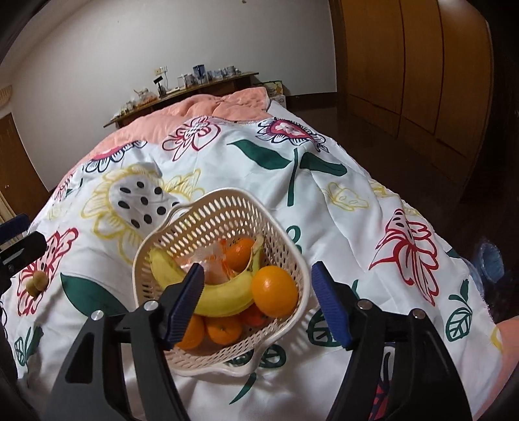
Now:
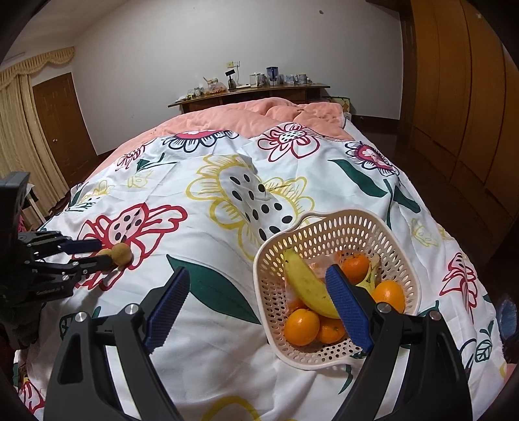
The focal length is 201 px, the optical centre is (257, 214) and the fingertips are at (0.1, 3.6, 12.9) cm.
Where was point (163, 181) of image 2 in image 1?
[70, 207]
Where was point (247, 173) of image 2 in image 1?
[142, 180]
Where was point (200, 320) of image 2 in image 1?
[76, 324]
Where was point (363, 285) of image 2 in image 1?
[243, 275]
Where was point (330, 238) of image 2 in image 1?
[209, 227]
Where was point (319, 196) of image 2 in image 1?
[211, 184]
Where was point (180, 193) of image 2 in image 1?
[77, 215]
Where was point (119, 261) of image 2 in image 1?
[39, 287]
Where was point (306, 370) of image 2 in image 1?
[183, 376]
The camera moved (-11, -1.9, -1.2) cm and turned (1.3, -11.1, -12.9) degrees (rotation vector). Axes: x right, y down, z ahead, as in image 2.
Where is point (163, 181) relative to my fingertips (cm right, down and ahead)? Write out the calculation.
Same point in image 1: (70, 207)
Lens distortion: too large to triangulate
Depth by eye ≈ 31.3 cm
Right of the camera ≈ -16.1 cm
Down from the camera ≈ -5.7 cm
Offset = (right, down, depth) − fingertips = (-16.1, -5.7, 31.3) − (0.1, 3.6, 12.9) = (-16.2, -9.3, 18.4) cm
If I closed now, would that point be between the fingertips? no
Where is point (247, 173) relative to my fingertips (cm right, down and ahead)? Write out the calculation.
Same point in image 1: (142, 180)
Lens distortion: too large to triangulate
Depth by eye ≈ 37.0 cm
Right of the camera = (x − centre x) × depth ÷ focal length = (247 − 257) × 37.0 ÷ 201 = -1.8 cm
Down from the camera = (y − centre y) × depth ÷ focal length = (173 − 214) × 37.0 ÷ 201 = -7.5 cm
Offset = (right, down, depth) − fingertips = (-1.8, -7.5, 37.0) − (0.1, 3.6, 12.9) = (-1.9, -11.1, 24.1) cm
If I closed now, would that point be between the fingertips? no
